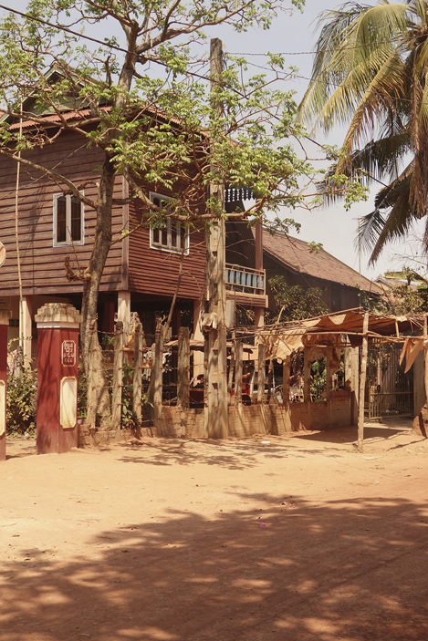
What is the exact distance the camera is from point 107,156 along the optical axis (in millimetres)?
16322

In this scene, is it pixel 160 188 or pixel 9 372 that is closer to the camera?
pixel 9 372

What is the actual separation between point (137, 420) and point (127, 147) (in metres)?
4.91

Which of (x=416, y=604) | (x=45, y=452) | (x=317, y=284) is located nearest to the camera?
(x=416, y=604)

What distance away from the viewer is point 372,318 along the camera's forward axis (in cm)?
1634

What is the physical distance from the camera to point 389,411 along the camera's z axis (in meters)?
22.2

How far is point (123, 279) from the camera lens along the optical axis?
66.8 feet

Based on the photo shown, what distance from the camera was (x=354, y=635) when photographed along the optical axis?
4938mm

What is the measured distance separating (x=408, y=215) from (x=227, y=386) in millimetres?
8696

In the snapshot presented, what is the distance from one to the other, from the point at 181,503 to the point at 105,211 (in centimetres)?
782

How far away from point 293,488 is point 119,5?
945 centimetres

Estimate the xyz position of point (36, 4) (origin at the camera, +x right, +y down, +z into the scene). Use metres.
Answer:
(-3.21, -5.74, 14.62)

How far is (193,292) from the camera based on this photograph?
23.1 m

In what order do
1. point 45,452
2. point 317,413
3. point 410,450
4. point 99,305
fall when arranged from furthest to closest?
point 99,305
point 317,413
point 410,450
point 45,452

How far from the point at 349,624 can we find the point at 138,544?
2.83 m

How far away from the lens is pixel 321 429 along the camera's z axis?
62.1 ft

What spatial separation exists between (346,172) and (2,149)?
9359 millimetres

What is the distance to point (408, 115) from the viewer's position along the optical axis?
66.0 ft

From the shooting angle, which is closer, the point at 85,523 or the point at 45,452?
the point at 85,523

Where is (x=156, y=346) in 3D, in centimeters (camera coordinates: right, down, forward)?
(-106, 47, 1497)

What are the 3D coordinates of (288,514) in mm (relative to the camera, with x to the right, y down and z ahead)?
(829, 2153, 8988)

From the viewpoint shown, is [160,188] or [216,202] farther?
[160,188]

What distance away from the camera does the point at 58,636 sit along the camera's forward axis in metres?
5.04
